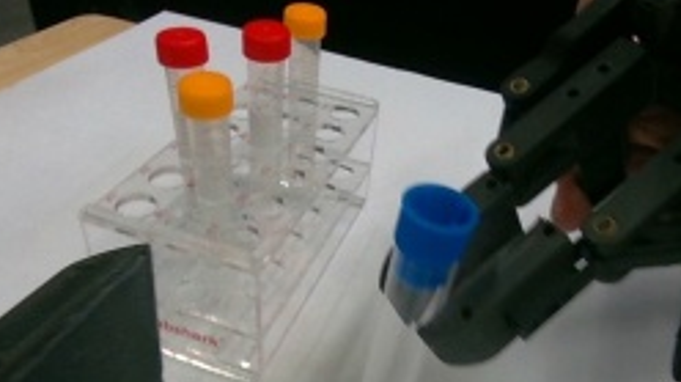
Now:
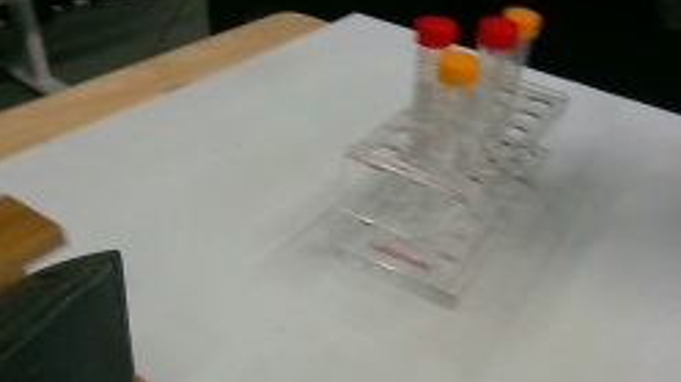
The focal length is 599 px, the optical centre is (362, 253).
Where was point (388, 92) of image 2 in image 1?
hidden
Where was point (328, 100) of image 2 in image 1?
[119, 123]
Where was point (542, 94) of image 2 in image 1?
[346, 101]
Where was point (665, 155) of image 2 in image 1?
hidden
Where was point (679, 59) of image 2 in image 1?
[524, 32]
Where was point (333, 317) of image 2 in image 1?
out of view
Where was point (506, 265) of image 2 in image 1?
[324, 312]
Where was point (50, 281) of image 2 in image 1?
on the gripper
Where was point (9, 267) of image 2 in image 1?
out of view
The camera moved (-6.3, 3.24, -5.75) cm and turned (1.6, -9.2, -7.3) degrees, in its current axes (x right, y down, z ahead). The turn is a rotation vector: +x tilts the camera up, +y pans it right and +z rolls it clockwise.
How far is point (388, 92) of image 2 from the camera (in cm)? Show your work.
Same point in image 1: hidden, so can't triangulate
Depth by eye ≈ 53.9 cm
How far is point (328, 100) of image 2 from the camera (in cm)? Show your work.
Same point in image 1: (119, 123)
Lens distortion: small
With the camera's turn undone = (119, 123) rotated by (-1.6, 9.2, 7.3) degrees = (242, 124)
Shift in x = 242 − 328 = -86 px
Pixels from centre = 242 − 362 = -120 px
Depth = (focal length × move right − pixels from centre × move ahead) ÷ shift = (599 × (-6.3) − (-120) × (-5.75)) ÷ (-86) = (-3773.7 − 690) ÷ (-86) = -4463.7 ÷ (-86) = 51.9 cm
